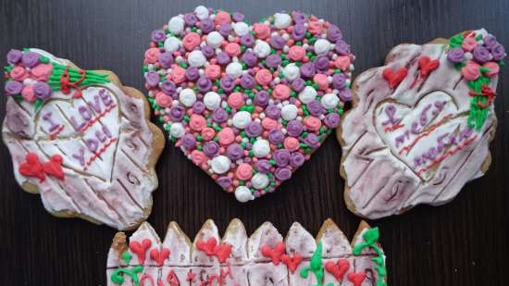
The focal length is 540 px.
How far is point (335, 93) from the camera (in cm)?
28.7
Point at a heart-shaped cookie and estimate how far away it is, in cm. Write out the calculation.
Position in the image: (247, 92)
Endpoints: (145, 84), (349, 99)
Size in pixels = sqrt((349 - 145)^2 + (99 - 84)^2) = 205 px
Actual size ≈ 10.8 cm
Depth = focal length * actual size / size in pixels = 540 * 10.8 / 205 = 28.4 cm
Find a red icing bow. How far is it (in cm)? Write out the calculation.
Position in the image: (42, 167)
Endpoints: (19, 166), (61, 168)
Size in pixels = sqrt((61 - 19)^2 + (168 - 166)^2) = 42 px
Actual size ≈ 2.2 cm
Depth = focal length * actual size / size in pixels = 540 * 2.2 / 42 = 28.3 cm
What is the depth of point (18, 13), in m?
0.306
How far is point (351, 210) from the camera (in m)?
0.292
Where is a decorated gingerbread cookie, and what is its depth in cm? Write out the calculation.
Position in the image: (248, 258)
Endpoints: (109, 258), (384, 255)
Size in pixels = sqrt((384 - 109)^2 + (258 - 255)^2) = 275 px
Actual size ≈ 14.7 cm
Depth = focal length * actual size / size in pixels = 540 * 14.7 / 275 = 28.9 cm
